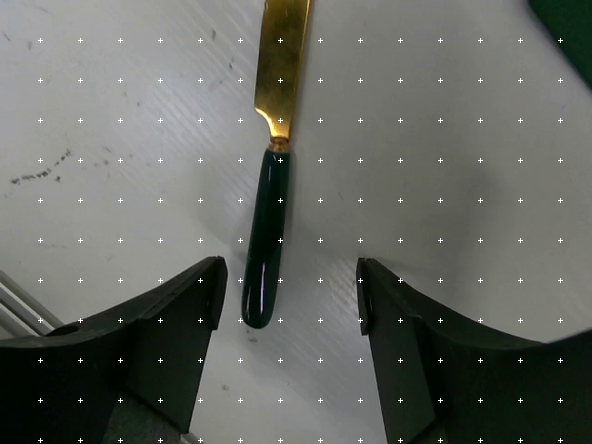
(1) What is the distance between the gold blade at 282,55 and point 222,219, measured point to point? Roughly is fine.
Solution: Approximately 70 mm
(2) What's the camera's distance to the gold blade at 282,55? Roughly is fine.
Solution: Approximately 126 mm
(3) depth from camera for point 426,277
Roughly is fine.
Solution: Approximately 149 mm
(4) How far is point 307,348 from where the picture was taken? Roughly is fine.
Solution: Approximately 173 mm
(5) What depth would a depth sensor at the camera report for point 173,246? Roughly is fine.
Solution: Approximately 166 mm
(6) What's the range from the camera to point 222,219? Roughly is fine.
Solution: Approximately 156 mm
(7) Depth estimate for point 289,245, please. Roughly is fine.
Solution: Approximately 155 mm
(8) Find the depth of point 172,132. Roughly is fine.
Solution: Approximately 146 mm
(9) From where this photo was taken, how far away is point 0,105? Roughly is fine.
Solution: Approximately 156 mm
